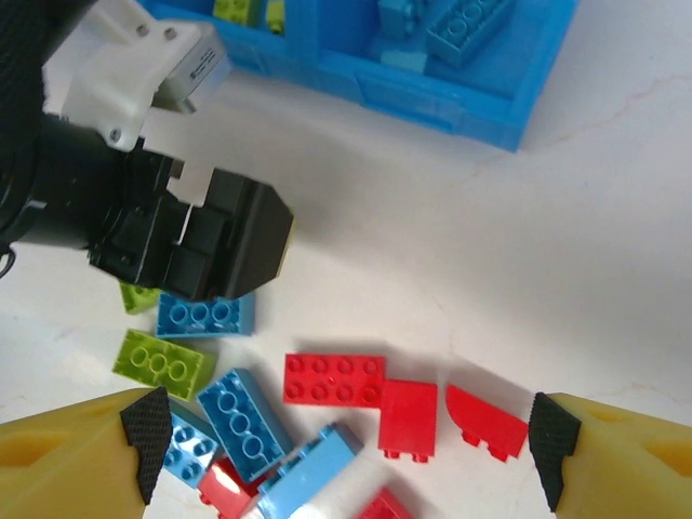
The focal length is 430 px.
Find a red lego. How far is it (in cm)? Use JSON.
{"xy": [483, 422], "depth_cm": 23.1}
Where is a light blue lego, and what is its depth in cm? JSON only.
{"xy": [220, 318], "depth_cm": 29.2}
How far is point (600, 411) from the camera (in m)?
0.081
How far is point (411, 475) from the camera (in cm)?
25.8
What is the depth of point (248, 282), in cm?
21.5
